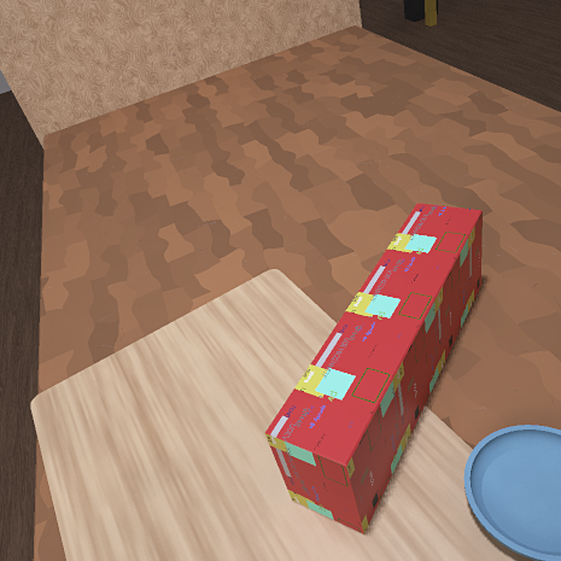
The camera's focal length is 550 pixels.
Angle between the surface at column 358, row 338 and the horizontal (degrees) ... 0
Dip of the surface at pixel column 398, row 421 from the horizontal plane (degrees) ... 90
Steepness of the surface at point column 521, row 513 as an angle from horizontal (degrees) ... 0
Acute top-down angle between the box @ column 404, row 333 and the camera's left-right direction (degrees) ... 59
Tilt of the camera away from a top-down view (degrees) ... 52
